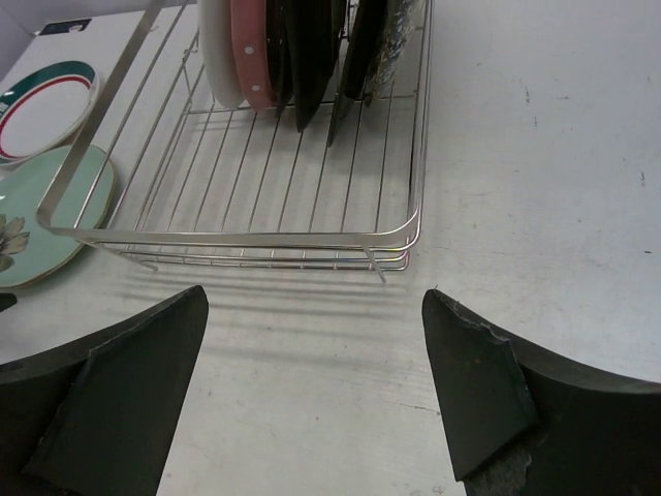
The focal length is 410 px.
Measured from the camera, the farther of the point at <76, 76> and the point at <513, 221> is the point at <76, 76>.
The point at <113, 283> lies at roughly 42.0 cm from the camera.
Of the point at <313, 38> and the point at <160, 412>, the one sitting further away is the point at <313, 38>.
